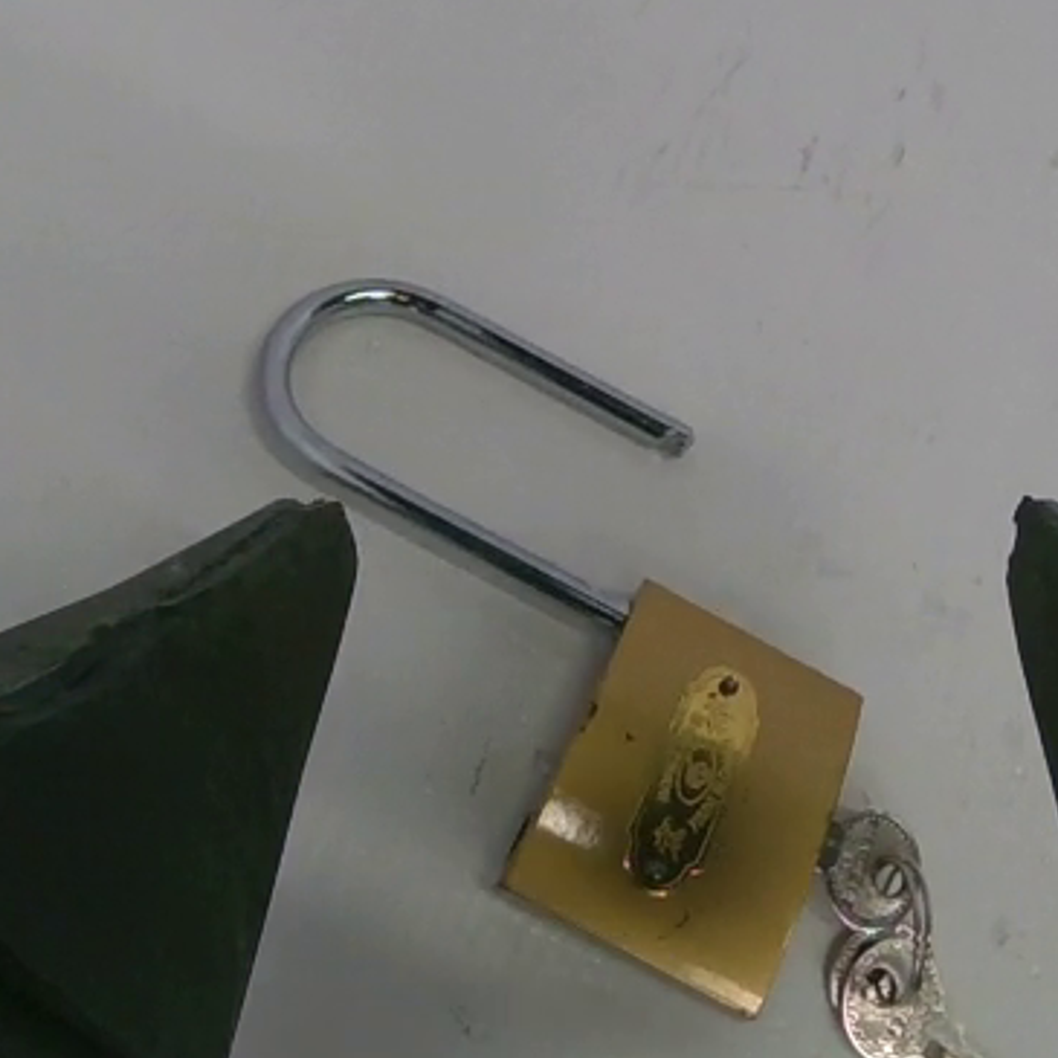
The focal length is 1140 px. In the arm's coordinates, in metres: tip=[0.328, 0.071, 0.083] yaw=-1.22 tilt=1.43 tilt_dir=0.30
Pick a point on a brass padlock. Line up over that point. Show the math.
Brass padlock: at (685, 798)
Going straight down, the gripper lands at: (567, 666)
Gap right in the image: about 0.017 m
Gap up in the image: about -0.024 m
Image right, in the arm's axes = (cos(yaw), sin(yaw)) = (cos(-1.22), sin(-1.22)) = (0.344, -0.939)
Image up, in the arm's axes = (-sin(yaw), cos(yaw)) = (0.939, 0.344)
Move = gap right * image right + gap up * image up = 0.017 * (0.344, -0.939) + (-0.024) * (0.939, 0.344) = (-0.017, -0.024) m
Target = tip + move = (0.328, 0.071) + (-0.017, -0.024) = (0.311, 0.047) m
Distance to move = sqrt((-0.017)^2 + (-0.024)^2) = 0.029 m
Lined up already (within 0.02 m)? 0.029 >= 0.02, so no
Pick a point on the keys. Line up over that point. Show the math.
Keys: at (879, 978)
Going straight down, the gripper lands at: (567, 666)
Gap right in the image: about 0.056 m
Gap up in the image: about -0.048 m
Image right, in the arm's axes = (cos(yaw), sin(yaw)) = (cos(-1.22), sin(-1.22)) = (0.344, -0.939)
Image up, in the arm's axes = (-sin(yaw), cos(yaw)) = (0.939, 0.344)
Move = gap right * image right + gap up * image up = 0.056 * (0.344, -0.939) + (-0.048) * (0.939, 0.344) = (-0.026, -0.069) m
Target = tip + move = (0.328, 0.071) + (-0.026, -0.069) = (0.302, 0.002) m
Distance to move = sqrt((-0.026)^2 + (-0.069)^2) = 0.074 m
Lined up already (within 0.02 m)? 0.074 >= 0.02, so no
